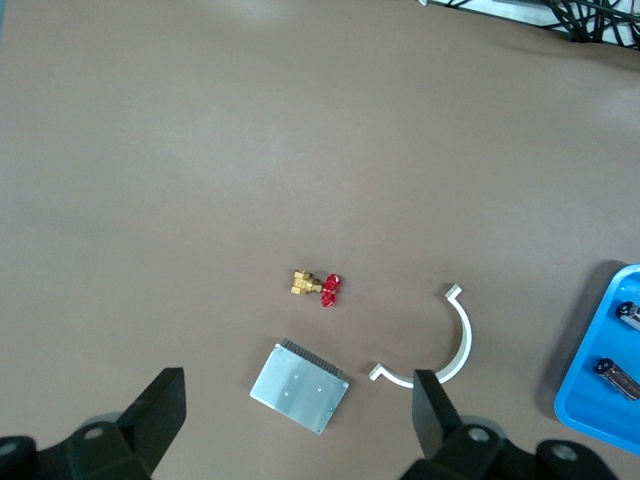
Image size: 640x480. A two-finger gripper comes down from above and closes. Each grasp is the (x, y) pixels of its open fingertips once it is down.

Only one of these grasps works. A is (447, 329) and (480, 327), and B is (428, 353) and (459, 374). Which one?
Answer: A

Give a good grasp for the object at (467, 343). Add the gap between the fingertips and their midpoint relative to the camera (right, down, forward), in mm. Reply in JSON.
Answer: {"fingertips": [[453, 329], [474, 330]], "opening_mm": 32, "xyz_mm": [220, 134, 604]}

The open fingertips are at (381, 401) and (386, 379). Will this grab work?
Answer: No

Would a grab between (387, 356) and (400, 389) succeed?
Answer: Yes

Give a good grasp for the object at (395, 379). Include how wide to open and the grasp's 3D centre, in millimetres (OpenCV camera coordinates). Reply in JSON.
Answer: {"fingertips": [[386, 382], [391, 360]], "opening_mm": 37, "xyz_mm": [106, 204, 621]}

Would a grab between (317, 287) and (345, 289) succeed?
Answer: Yes

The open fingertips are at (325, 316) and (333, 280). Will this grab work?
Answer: No

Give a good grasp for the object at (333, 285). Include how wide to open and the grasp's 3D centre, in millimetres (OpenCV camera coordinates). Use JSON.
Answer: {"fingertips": [[317, 285], [343, 291]], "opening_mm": 41, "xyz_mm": [12, 69, 611]}

